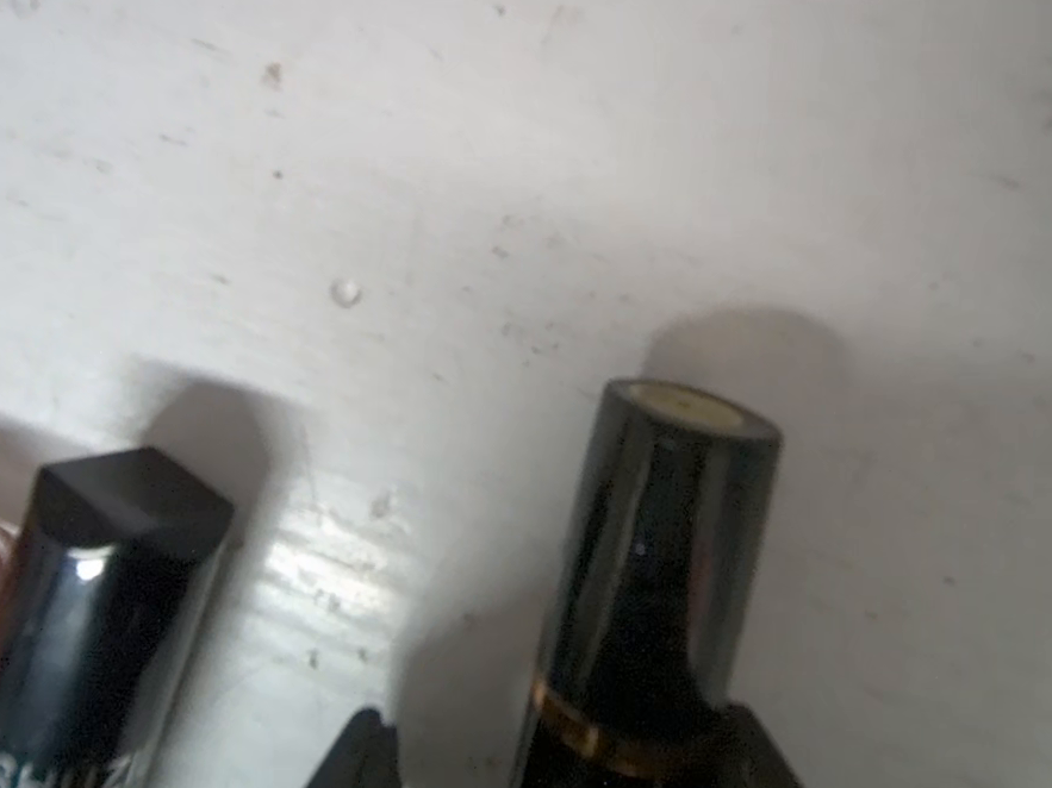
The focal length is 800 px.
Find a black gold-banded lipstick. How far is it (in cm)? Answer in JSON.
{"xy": [623, 724], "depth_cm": 7.7}
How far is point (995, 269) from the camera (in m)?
0.089
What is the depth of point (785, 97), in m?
0.088
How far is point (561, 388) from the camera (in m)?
0.093
